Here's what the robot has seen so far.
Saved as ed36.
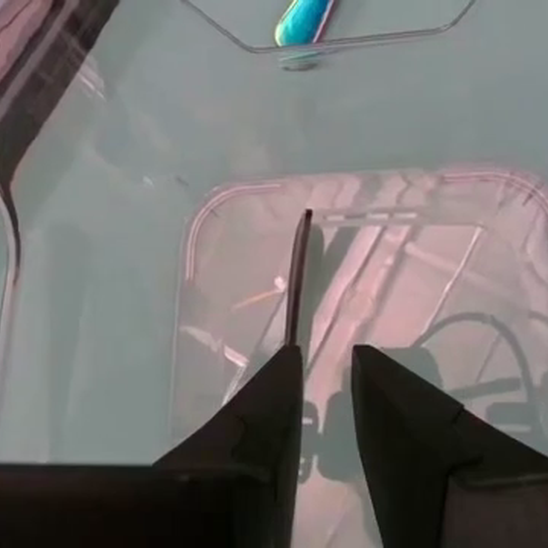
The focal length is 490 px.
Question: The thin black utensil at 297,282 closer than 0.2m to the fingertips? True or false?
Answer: True.

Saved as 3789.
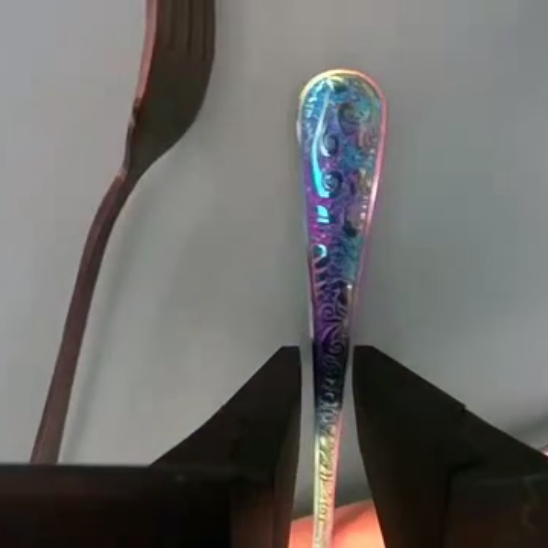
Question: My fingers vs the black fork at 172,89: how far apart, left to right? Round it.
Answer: Probably 0.03m left.

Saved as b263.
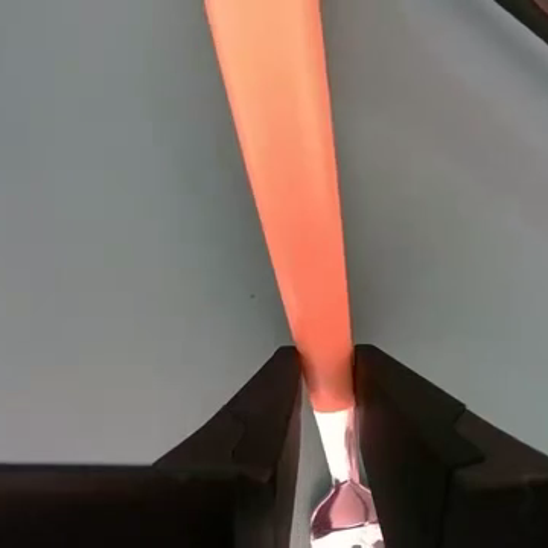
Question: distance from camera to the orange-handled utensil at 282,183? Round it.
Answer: Close to 0.08m.

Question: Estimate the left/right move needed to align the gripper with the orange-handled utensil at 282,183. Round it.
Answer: That's 0.01m left.

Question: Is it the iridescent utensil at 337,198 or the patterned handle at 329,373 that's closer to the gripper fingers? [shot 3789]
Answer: It would be the patterned handle.

